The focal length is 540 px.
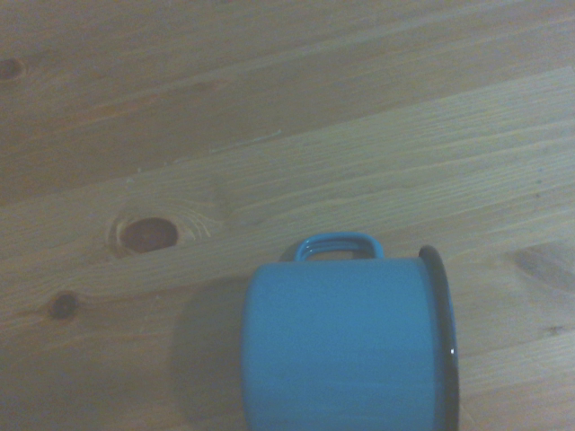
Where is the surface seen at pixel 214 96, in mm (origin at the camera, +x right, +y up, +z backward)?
(-43, 77, -332)

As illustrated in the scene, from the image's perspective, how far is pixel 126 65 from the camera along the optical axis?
34.3 cm

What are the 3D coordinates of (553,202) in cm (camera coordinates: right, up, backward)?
(14.6, 1.1, -29.8)

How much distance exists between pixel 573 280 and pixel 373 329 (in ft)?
0.48

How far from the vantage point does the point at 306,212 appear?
0.31m

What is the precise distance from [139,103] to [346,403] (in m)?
0.22

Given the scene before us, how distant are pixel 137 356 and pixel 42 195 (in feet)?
0.37

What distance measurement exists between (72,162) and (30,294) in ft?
0.27

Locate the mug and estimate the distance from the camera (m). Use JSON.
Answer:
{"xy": [346, 352], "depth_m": 0.202}

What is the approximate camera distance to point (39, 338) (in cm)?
29.8

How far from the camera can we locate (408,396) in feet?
0.65

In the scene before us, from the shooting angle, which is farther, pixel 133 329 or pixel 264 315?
pixel 133 329

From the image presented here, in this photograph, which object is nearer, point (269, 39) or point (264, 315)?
point (264, 315)

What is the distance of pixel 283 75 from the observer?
0.33 m

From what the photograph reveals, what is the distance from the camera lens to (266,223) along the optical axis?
30.7 centimetres

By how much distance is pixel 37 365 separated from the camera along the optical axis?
0.29m

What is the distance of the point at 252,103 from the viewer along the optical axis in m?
0.33

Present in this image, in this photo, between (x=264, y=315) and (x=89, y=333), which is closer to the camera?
(x=264, y=315)
